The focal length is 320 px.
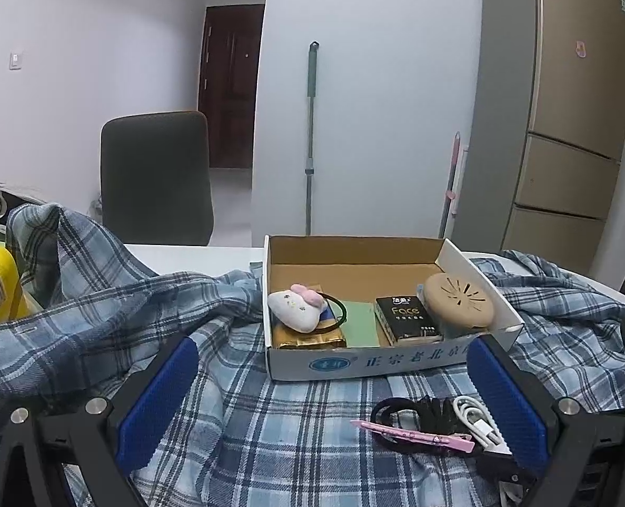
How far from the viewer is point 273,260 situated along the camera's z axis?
0.391 meters

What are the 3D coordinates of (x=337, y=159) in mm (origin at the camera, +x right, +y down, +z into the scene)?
(105, -402, 1338)

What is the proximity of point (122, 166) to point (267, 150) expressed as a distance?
653 millimetres

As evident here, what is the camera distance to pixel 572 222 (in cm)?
91.1

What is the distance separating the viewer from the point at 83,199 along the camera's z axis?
178.3 centimetres

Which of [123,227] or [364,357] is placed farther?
[123,227]

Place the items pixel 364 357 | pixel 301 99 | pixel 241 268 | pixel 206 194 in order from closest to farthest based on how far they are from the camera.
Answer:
1. pixel 364 357
2. pixel 241 268
3. pixel 206 194
4. pixel 301 99

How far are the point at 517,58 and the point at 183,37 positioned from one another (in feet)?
10.870

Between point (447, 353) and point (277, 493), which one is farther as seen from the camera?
point (447, 353)

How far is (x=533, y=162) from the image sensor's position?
83.6cm

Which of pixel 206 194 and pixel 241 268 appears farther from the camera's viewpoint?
pixel 206 194

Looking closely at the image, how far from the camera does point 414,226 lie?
4.825 ft

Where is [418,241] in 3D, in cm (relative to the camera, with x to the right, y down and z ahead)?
(13.8, -1.5, 40.7)

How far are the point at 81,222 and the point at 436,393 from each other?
12.75 inches

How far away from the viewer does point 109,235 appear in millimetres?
247

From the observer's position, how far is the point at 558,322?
0.319 m

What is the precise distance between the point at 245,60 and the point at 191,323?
153.78 inches

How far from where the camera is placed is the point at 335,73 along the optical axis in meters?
1.180

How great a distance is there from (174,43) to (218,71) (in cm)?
83.6

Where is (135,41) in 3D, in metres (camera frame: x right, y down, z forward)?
(-1.482, -1.689, 1.917)

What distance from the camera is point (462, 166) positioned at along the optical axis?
1328 mm

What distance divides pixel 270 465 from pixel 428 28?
1.494m

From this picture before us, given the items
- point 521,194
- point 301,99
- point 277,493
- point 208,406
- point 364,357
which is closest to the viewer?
point 277,493
